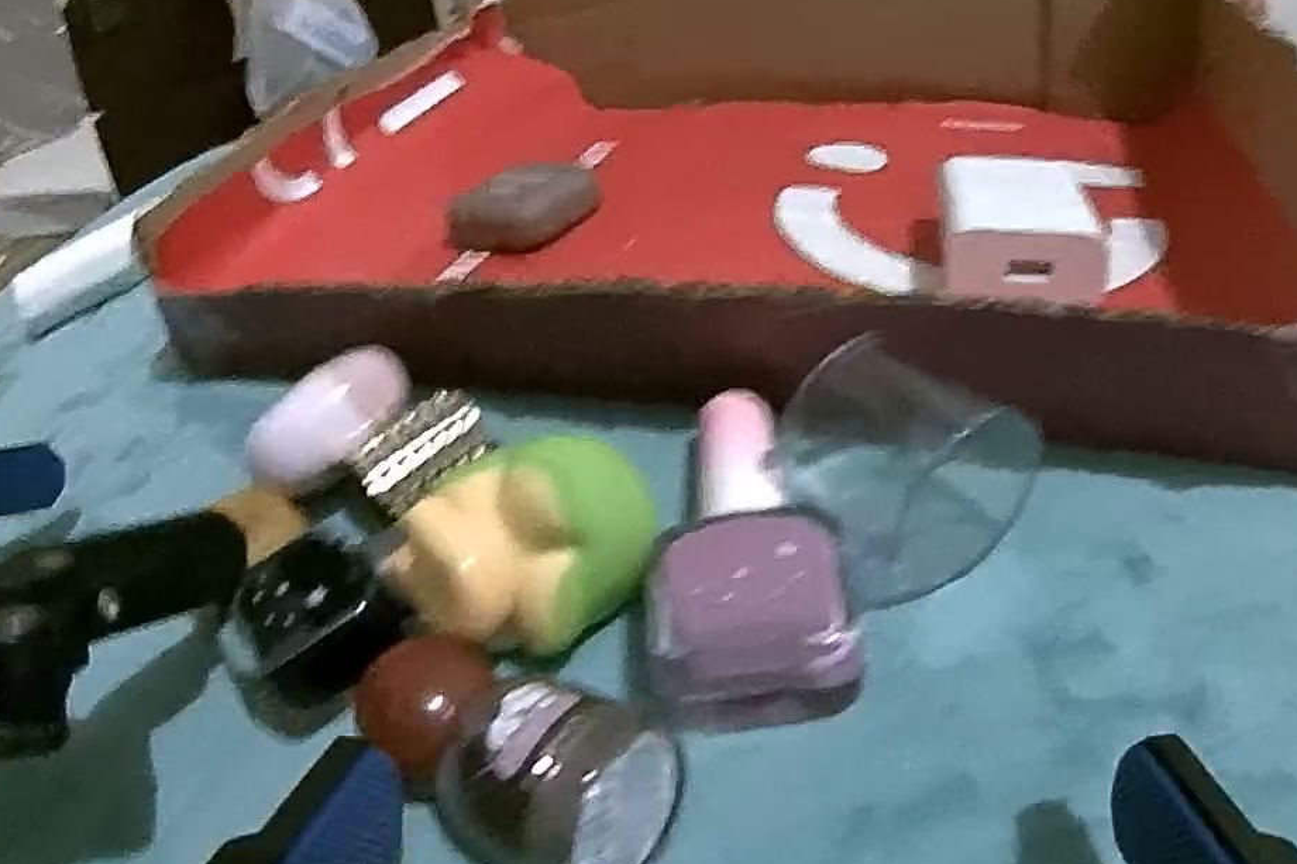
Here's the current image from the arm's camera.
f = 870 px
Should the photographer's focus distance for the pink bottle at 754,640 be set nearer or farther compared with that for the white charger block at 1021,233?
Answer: nearer
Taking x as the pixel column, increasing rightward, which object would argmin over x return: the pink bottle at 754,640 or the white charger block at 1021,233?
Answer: the pink bottle
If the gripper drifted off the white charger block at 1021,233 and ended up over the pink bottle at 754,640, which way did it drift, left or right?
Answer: left
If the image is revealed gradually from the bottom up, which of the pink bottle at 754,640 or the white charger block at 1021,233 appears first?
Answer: the pink bottle
